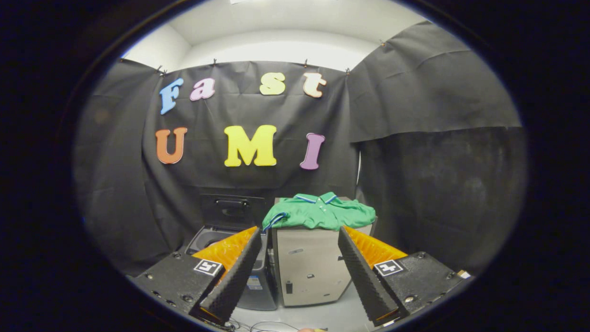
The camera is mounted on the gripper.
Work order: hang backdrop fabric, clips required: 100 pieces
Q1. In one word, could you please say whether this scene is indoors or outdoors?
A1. Indoors

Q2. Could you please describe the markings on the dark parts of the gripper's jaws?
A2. Each side has a small square black-and-white marker on it.

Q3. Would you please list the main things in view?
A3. Gripper jaws, a garment, a boxy cabinet, dark containers, letters and black curtains

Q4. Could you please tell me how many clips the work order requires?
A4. 100 pieces

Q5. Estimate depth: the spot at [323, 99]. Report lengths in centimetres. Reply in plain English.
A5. It's 109.4 centimeters away.

